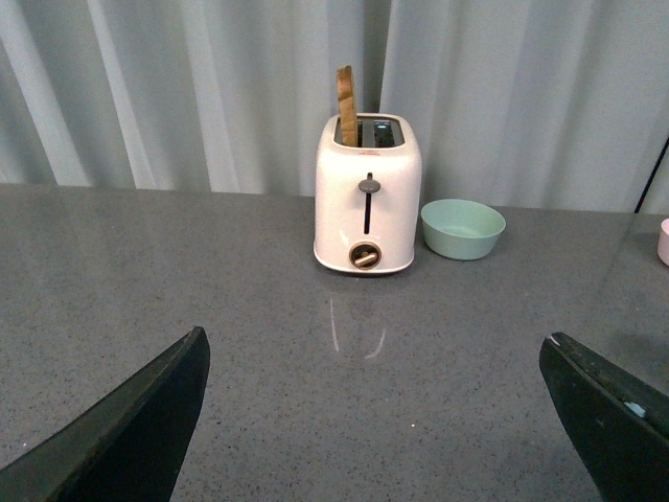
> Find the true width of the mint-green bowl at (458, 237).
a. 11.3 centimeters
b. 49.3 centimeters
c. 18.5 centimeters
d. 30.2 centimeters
a
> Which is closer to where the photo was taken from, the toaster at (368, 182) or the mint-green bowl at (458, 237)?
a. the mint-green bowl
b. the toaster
b
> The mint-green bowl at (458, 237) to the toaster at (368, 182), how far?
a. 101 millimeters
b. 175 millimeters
b
